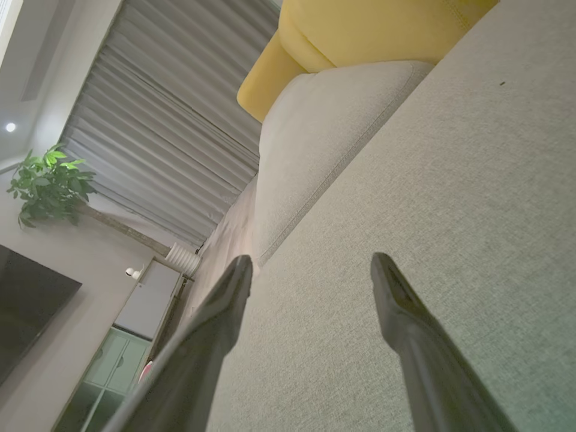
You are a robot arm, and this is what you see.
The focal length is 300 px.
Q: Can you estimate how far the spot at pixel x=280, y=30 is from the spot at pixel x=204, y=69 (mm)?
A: 1723 millimetres
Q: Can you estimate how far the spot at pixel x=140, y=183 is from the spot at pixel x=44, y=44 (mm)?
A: 1627 millimetres
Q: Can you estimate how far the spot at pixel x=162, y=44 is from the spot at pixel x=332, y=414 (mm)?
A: 3957 millimetres
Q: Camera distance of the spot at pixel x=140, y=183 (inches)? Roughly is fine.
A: 156 inches from the camera.
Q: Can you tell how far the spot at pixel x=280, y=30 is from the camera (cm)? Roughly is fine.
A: The spot at pixel x=280, y=30 sits about 202 centimetres away.
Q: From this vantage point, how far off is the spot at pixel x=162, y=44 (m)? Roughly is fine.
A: The camera is 3.34 metres from the spot at pixel x=162, y=44.
